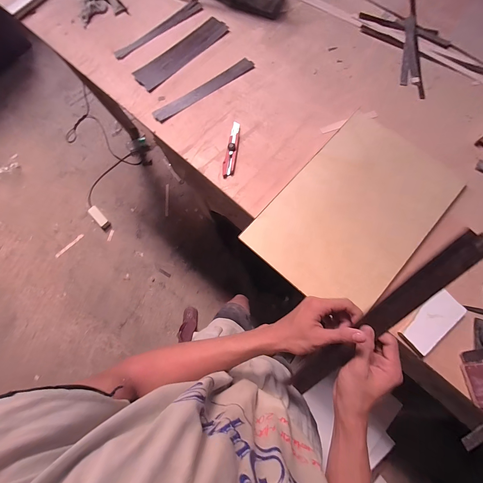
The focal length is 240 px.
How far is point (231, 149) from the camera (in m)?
0.65
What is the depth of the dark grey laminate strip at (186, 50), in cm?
76.7
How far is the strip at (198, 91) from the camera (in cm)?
72.2
